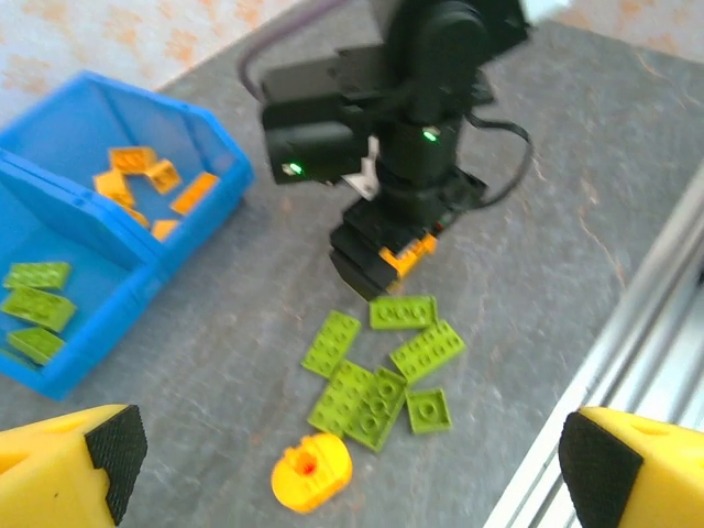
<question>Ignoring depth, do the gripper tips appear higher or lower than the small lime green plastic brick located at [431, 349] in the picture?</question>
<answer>In the picture, the gripper tips appear lower than the small lime green plastic brick located at [431, 349].</answer>
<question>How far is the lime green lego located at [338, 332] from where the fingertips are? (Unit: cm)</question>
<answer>Around 32.6 centimeters to the lime green lego located at [338, 332].</answer>
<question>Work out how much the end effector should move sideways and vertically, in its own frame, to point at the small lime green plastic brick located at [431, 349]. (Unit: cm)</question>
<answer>The sideways and vertical offset from the gripper's axis to the small lime green plastic brick located at [431, 349] is 7.2 centimeters to the right and 16.8 centimeters down.</answer>
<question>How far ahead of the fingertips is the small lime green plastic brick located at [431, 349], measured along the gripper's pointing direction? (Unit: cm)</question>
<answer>25.3 centimeters along the approach axis.</answer>
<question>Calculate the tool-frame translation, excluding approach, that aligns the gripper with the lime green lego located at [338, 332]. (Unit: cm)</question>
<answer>The sideways and vertical offset from the gripper's axis to the lime green lego located at [338, 332] is 1.4 centimeters to the left and 16.9 centimeters down.</answer>
